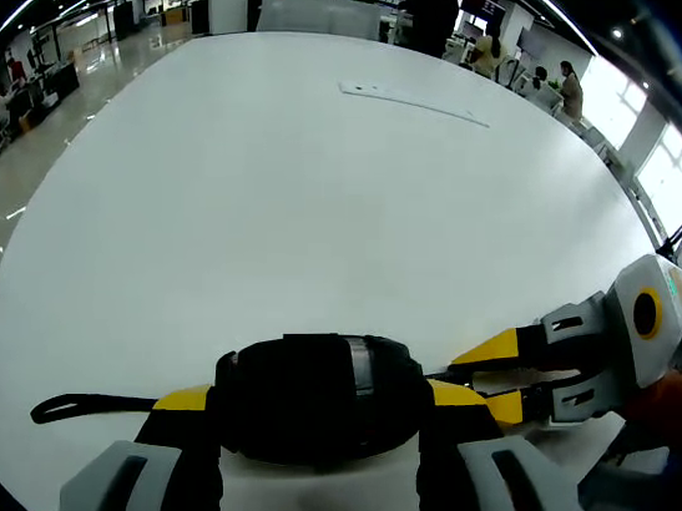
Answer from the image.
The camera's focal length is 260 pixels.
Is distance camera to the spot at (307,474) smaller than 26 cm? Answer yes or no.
yes
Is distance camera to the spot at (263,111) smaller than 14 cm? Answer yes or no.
no
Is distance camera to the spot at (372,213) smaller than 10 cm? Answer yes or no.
no
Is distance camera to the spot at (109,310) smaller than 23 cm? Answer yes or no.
yes
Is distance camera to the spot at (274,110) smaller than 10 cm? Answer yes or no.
no
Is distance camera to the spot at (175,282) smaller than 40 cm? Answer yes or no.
yes
